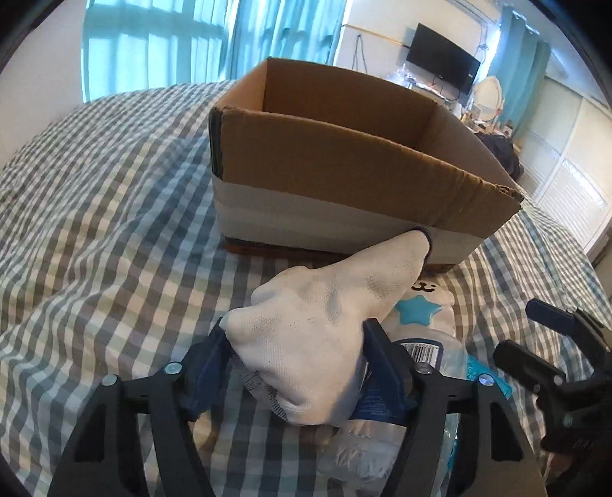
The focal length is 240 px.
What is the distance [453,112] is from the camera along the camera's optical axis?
1471 mm

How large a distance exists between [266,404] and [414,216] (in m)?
0.135

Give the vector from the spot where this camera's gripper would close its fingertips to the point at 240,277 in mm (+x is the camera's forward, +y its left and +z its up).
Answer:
(29, 39, 23)

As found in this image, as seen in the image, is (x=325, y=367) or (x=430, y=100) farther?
(x=430, y=100)

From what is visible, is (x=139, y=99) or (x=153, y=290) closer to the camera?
(x=153, y=290)

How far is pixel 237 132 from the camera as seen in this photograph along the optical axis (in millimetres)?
91

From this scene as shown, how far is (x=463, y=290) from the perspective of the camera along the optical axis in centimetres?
18.4

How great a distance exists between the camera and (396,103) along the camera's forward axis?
217mm

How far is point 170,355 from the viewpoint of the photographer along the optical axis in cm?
11.1

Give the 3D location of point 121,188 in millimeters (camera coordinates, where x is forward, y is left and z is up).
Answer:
(161, 160, 66)

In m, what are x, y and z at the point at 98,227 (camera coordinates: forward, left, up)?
(0.139, 0.163, 0.027)

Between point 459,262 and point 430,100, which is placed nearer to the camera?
point 459,262

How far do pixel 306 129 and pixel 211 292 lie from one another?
11.6 cm

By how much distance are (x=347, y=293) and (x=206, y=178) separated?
0.590 ft

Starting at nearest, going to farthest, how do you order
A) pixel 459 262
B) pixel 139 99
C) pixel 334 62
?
pixel 459 262
pixel 139 99
pixel 334 62

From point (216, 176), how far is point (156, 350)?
0.335 ft

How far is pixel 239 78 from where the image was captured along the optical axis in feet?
5.129

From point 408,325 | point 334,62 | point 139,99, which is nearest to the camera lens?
point 408,325

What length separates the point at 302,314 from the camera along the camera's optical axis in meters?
0.098

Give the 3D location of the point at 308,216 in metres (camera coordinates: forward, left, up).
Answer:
(0.133, -0.006, 0.026)

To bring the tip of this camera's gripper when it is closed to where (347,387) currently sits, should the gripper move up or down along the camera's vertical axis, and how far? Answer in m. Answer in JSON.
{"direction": "down", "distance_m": 0.021}

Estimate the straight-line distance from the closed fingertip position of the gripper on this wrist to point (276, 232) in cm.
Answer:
5.7

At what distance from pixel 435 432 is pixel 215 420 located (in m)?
0.106

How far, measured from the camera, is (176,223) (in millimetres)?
165

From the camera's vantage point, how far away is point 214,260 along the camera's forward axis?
0.539 feet

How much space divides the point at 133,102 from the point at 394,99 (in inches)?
18.86

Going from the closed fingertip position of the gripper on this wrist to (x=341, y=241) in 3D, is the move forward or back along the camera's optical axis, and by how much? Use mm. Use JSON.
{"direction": "forward", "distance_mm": 20}
